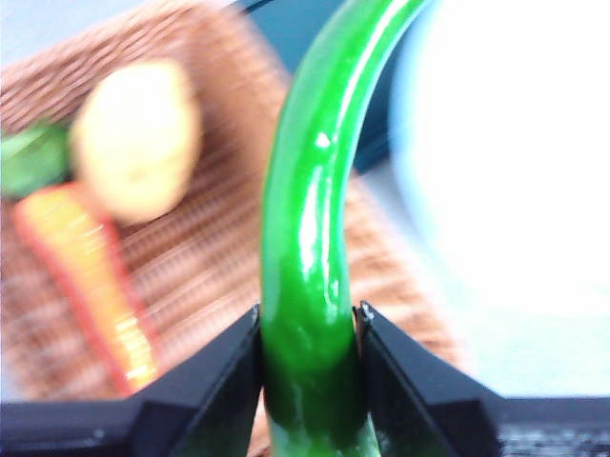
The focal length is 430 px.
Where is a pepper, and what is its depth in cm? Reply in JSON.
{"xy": [315, 400], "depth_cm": 9.7}
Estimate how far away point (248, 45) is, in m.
0.27
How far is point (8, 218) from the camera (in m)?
0.25
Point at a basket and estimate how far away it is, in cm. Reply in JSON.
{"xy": [192, 259], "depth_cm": 28.1}
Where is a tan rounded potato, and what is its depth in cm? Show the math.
Location: (136, 130)
Edges: (123, 68), (153, 218)
Apparent size = √((153 − 123)² + (218 − 68)²) = 153 px
True size ≈ 8.6 cm
Depth = focal length × true size ÷ apparent size = 430 × 8.6 ÷ 153 = 24.2 cm
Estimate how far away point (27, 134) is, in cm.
22.8
